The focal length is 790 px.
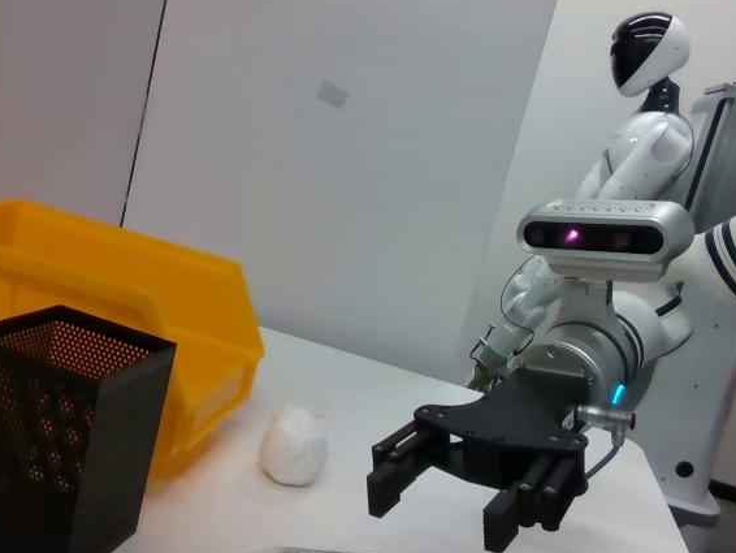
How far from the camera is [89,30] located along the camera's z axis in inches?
28.19

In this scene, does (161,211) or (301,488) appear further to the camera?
(161,211)

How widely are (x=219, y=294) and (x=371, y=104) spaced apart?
1.108 feet

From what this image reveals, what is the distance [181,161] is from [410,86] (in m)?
0.260

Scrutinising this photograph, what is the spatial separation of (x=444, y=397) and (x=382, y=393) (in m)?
0.068

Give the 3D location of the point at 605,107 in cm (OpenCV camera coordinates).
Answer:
(71.5, -51.1, 239.8)

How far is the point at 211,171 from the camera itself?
86.2 centimetres

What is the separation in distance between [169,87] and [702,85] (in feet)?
6.486

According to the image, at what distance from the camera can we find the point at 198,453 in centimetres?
54.4

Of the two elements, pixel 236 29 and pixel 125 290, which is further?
pixel 236 29

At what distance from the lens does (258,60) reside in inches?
32.90

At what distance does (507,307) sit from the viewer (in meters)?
1.981

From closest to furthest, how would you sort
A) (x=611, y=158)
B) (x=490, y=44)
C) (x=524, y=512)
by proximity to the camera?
(x=524, y=512)
(x=490, y=44)
(x=611, y=158)

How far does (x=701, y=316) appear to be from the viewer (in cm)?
191.5

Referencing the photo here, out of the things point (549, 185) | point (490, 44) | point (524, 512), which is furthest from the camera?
point (549, 185)

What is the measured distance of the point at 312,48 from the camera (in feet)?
2.716

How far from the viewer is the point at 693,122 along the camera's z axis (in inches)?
78.28

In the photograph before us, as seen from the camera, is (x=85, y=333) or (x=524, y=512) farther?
(x=85, y=333)

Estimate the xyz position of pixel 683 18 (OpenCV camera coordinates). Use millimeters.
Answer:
(925, -757, 2339)

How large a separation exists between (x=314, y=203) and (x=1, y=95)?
33.2cm

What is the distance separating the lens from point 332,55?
82.7 centimetres

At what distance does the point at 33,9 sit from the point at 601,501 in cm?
59.3

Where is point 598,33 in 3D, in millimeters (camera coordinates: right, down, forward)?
(684, -723, 2360)
